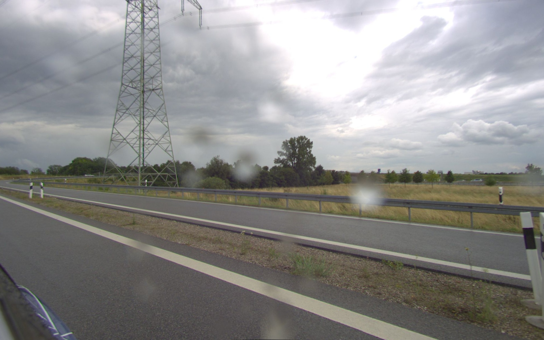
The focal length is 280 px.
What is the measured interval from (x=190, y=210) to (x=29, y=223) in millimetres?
5610

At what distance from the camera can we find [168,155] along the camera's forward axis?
59.4 metres

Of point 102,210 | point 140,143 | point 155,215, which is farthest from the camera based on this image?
point 140,143

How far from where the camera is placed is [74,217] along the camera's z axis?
10244 mm

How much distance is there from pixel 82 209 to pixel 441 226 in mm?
14865

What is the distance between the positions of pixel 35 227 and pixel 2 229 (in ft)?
2.65

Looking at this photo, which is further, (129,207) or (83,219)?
(129,207)

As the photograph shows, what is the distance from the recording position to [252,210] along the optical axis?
1363 cm

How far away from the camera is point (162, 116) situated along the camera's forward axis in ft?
194

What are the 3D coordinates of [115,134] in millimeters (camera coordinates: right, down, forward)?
(-29250, -6429, 54428)

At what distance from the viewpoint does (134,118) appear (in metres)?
53.1

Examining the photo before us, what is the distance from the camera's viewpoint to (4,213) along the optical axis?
38.3ft

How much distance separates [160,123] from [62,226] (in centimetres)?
5486

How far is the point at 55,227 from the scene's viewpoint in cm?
820

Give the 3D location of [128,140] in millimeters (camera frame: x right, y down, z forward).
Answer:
(-26104, -5196, 52914)

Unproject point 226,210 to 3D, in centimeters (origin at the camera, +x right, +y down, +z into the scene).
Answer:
(-198, 193, 1356)

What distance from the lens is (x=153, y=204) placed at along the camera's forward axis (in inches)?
637

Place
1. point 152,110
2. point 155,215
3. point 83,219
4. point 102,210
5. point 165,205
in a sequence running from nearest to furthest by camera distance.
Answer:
point 83,219 < point 155,215 < point 102,210 < point 165,205 < point 152,110

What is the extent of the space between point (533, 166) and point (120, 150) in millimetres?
91067

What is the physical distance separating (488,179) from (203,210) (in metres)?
87.1

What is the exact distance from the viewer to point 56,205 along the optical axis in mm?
15511

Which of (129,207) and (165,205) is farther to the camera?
(165,205)
